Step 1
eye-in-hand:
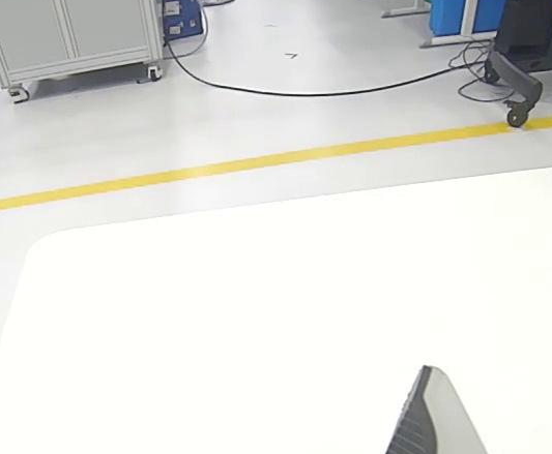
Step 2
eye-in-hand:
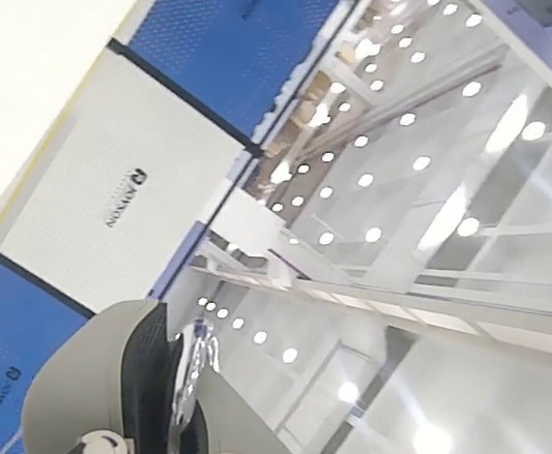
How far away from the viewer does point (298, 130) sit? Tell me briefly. Depth: 1042 cm.
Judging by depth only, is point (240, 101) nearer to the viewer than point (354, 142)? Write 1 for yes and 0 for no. 1
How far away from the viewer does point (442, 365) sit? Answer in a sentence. It's roughly 826 cm from the lens.
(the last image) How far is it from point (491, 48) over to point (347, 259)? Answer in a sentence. It comes to 369 cm.
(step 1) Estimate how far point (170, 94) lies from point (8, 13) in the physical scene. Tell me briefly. approx 100 cm
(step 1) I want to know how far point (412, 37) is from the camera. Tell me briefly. Maybe 324 cm.
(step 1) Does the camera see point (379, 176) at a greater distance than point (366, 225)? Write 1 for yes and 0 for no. 1
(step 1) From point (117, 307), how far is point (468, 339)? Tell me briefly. Close to 24 cm.
